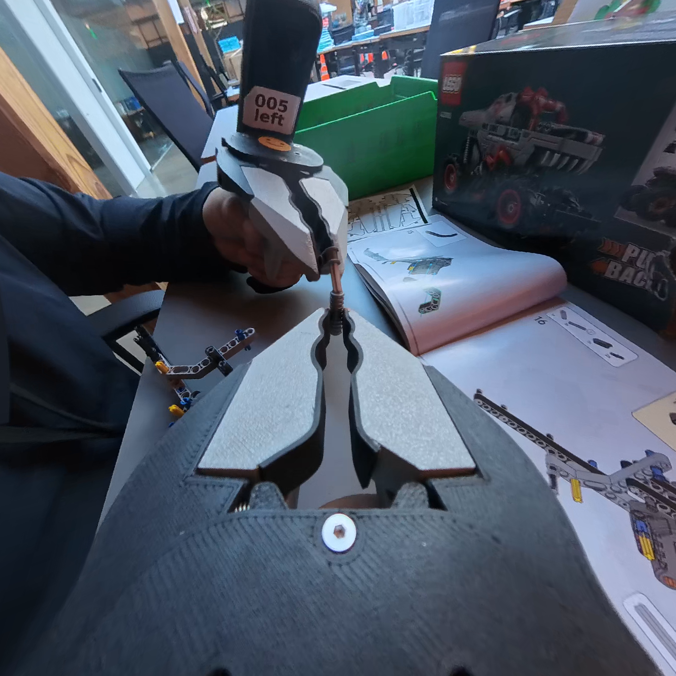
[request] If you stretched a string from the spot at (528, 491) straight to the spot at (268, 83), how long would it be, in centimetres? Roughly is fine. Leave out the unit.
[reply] 27
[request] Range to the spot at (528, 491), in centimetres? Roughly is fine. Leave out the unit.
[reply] 6
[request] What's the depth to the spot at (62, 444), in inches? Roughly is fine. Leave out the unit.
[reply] 9
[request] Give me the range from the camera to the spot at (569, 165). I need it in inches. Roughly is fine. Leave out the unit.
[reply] 8
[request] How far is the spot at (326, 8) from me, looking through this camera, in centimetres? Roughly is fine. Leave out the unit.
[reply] 422
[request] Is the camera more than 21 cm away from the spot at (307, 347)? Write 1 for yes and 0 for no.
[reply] 0
